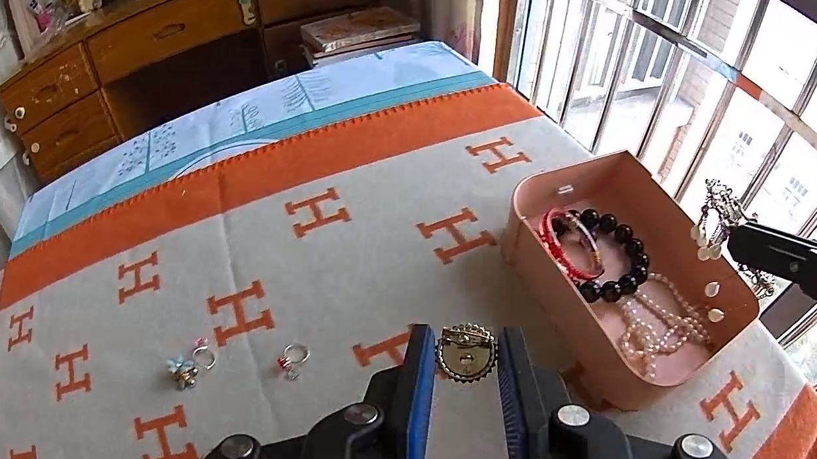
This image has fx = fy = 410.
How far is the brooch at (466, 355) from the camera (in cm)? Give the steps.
Physical size ≈ 2.0 cm
Edge pixels: (466, 323), (466, 383)
Size in pixels = 383 − 323 = 60 px
Depth = focal length × physical size / size in pixels = 410 × 2.0 / 60 = 13.7 cm
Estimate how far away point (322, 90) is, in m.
0.451
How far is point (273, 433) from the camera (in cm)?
20.6
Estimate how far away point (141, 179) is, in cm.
34.2
